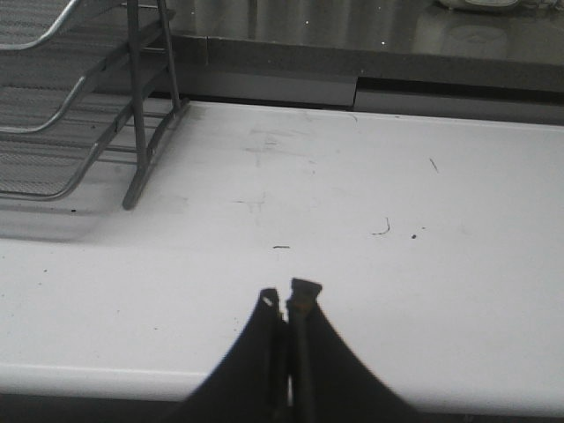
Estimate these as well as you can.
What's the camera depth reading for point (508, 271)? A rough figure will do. 37 centimetres
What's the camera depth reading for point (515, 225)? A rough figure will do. 42 centimetres
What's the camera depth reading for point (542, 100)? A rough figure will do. 63 centimetres
